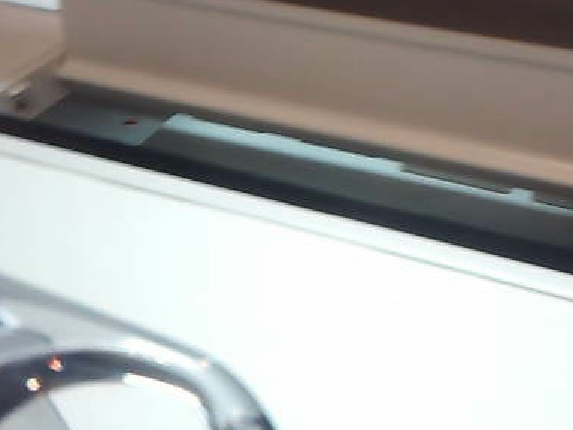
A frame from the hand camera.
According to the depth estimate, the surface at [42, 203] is 334 millimetres from the camera.
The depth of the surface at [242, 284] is 283 millimetres.
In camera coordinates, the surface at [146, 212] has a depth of 324 millimetres.
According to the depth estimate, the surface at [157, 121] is 389 millimetres from the camera.
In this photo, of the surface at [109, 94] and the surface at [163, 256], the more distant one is the surface at [109, 94].
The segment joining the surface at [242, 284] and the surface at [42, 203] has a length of 113 millimetres.
